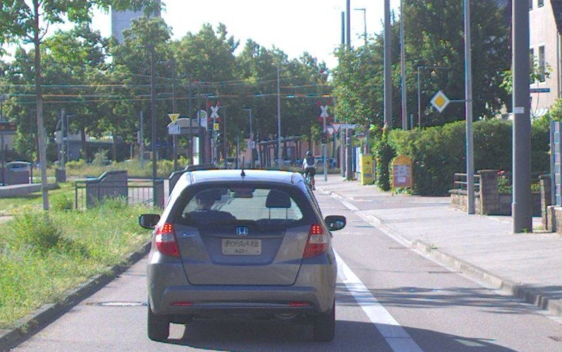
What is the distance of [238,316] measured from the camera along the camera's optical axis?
1854 cm

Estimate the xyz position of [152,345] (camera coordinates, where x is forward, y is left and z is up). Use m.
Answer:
(19.24, 1.11, -1.46)

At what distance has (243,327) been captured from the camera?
61.8 ft

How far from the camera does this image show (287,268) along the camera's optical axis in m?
18.5

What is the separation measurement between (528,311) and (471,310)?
2.35 ft

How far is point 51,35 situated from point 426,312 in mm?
11082

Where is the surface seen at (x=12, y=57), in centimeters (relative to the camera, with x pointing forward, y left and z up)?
(3425, 413, 180)

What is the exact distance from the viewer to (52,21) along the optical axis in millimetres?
31791

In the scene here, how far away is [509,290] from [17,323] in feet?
32.0

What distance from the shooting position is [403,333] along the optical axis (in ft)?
67.9

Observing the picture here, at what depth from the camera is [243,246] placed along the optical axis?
60.9ft

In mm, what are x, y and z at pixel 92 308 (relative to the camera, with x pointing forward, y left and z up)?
(23865, 2024, -1421)

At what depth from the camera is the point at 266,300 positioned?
18464mm

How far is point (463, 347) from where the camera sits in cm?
1923

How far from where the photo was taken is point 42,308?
21.8 metres
